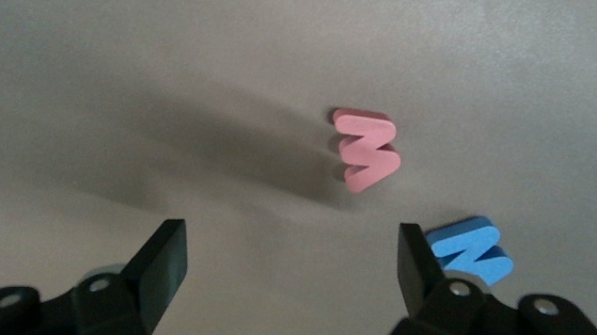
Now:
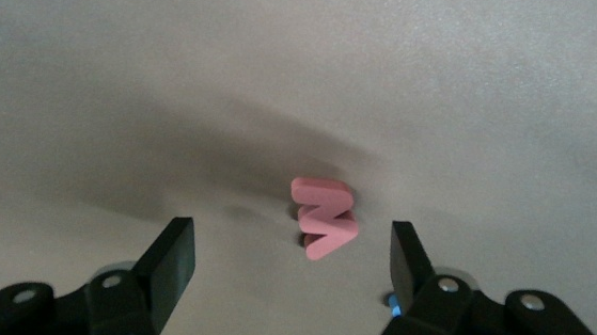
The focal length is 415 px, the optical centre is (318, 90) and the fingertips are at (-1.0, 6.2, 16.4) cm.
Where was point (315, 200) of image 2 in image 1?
[358, 130]
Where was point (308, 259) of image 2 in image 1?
[348, 193]
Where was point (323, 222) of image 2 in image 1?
[366, 152]
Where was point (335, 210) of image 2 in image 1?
[378, 141]
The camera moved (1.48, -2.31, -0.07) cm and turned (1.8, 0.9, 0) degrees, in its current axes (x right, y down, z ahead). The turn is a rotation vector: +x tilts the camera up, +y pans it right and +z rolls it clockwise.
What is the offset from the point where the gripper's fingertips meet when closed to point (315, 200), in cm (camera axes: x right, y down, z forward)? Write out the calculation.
In image 1: (358, 130)
Lens distortion: small
With the camera's turn undone = (358, 130) rotated by (-1.8, -0.9, 0) degrees = (352, 143)
Disparity in y = 143 − 200 = -57 px
Pixels from centre = 143 − 90 = 53 px
Depth = (focal length × move down − pixels from centre × move ahead) ÷ disparity = (415 × (-2.31) − 53 × (-0.07)) ÷ (-57) = (-958.65 − (-3.71)) ÷ (-57) = -954.94 ÷ (-57) = 16.8 cm
Right of the camera = (x − centre x) × depth ÷ focal length = (315 − 318) × 16.8 ÷ 415 = -0.1 cm
Down from the camera = (y − centre y) × depth ÷ focal length = (200 − 90) × 16.8 ÷ 415 = 4.5 cm
From the fingertips = (right, down, depth) − fingertips = (-0.1, 4.5, 16.8) − (-1.0, 6.2, 16.4) = (0.9, -1.7, 0.4) cm
If I closed now, would that point be between the fingertips? maybe
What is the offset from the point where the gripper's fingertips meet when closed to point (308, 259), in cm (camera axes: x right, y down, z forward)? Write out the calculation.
In image 1: (348, 193)
Lens distortion: small
With the camera's turn undone = (348, 193) rotated by (-1.8, -0.9, 0) degrees = (342, 207)
Disparity in y = 207 − 259 = -52 px
Pixels from centre = 207 − 90 = 117 px
Depth = (focal length × move down − pixels from centre × move ahead) ÷ disparity = (415 × (-2.31) − 117 × (-0.07)) ÷ (-52) = (-958.65 − (-8.19)) ÷ (-52) = -950.46 ÷ (-52) = 18.3 cm
Right of the camera = (x − centre x) × depth ÷ focal length = (308 − 318) × 18.3 ÷ 415 = -0.4 cm
Down from the camera = (y − centre y) × depth ÷ focal length = (259 − 90) × 18.3 ÷ 415 = 7.5 cm
From the fingertips = (right, down, depth) − fingertips = (-0.4, 7.5, 18.3) − (-1.0, 6.2, 16.4) = (0.6, 1.3, 1.9) cm
If I closed now, would that point be between the fingertips? no
